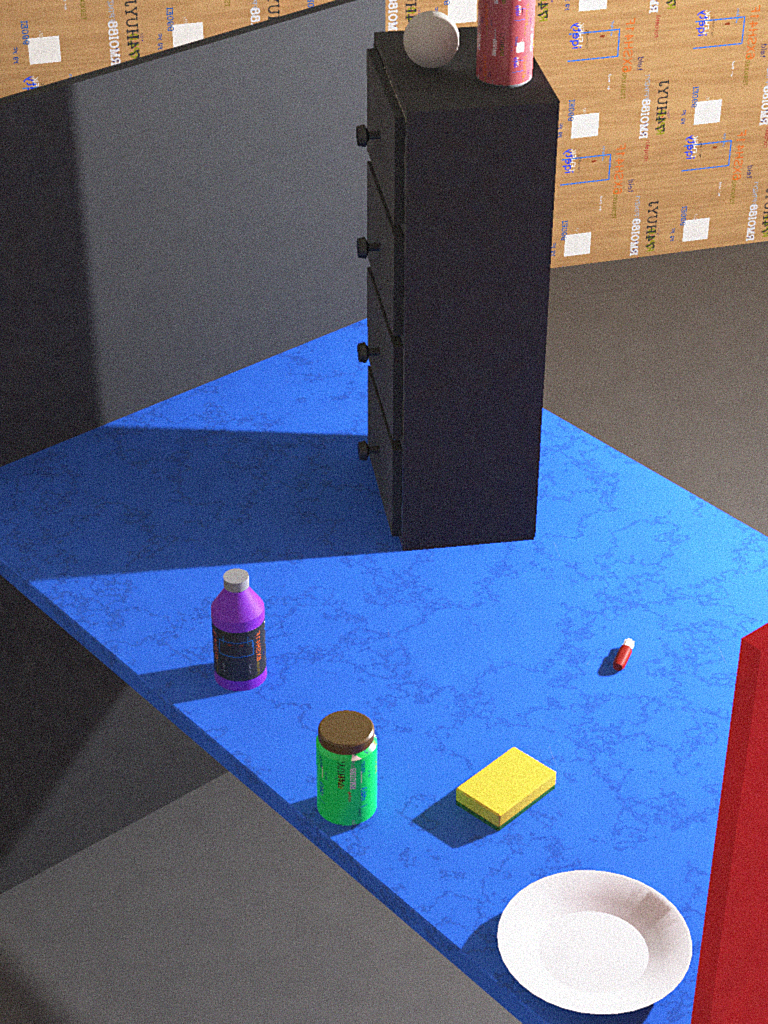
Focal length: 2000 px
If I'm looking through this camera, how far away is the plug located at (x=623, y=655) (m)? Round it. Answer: About 2.4m.
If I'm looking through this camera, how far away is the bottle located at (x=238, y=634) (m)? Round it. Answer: About 2.4m.
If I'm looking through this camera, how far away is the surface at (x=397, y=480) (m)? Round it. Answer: About 2.6m.
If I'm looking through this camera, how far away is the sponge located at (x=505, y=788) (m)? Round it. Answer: About 2.2m.
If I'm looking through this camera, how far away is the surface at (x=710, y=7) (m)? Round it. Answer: About 4.7m.
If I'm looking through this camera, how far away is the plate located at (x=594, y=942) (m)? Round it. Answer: About 2.1m.
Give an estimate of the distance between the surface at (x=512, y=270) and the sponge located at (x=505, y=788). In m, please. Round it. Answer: About 0.6m.
